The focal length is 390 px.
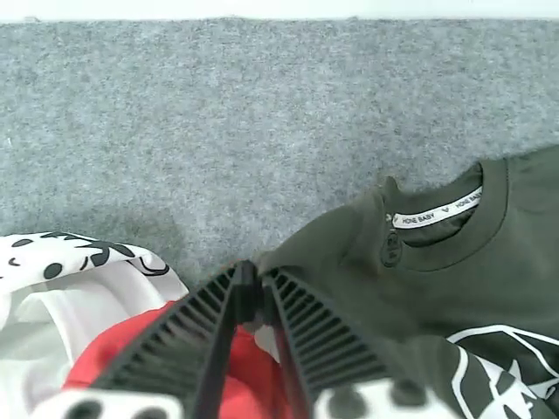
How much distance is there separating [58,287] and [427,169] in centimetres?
26.7

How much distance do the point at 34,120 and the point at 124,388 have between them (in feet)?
1.09

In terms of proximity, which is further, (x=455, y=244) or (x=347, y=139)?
(x=347, y=139)

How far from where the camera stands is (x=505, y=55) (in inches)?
13.17

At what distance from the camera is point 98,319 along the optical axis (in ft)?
0.69

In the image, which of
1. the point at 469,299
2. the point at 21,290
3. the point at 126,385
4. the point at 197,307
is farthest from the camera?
the point at 469,299

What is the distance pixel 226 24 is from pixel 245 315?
1.006ft

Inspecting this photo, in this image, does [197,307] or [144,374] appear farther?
[197,307]

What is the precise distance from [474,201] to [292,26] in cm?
21.4

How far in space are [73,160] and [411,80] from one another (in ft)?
0.95

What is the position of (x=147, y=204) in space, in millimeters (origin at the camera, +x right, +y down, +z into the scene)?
(-104, -4, 314)

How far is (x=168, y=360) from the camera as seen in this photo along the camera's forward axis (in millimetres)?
87

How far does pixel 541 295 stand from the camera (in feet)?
0.79

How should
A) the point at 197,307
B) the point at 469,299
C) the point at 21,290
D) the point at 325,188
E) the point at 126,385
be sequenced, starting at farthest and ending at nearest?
the point at 325,188 → the point at 469,299 → the point at 21,290 → the point at 197,307 → the point at 126,385

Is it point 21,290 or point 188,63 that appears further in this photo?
point 188,63

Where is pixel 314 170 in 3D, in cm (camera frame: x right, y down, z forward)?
(2.9, -3.2, 31.6)

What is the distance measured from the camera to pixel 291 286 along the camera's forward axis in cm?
11.8

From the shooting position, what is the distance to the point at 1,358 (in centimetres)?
17.8

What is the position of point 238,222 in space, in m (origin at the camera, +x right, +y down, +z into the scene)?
(-0.031, 0.010, 0.308)

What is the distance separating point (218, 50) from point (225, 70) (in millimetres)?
21

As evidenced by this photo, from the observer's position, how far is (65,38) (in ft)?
1.17

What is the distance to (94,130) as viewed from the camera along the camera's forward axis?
1.090 feet

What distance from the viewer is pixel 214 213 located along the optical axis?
0.31m
